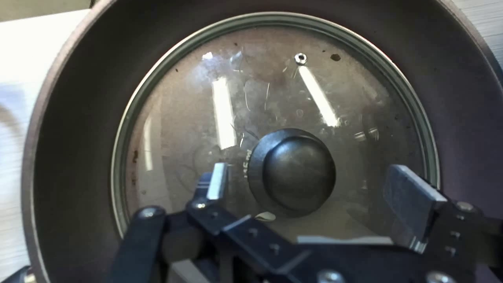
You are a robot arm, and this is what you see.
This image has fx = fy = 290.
### Would the round black knob go between two walls 15 cm apart?
Yes.

### Give me the range from the camera to the round black knob. Report lengths in centimetres. No need to be exact.
~18 cm.

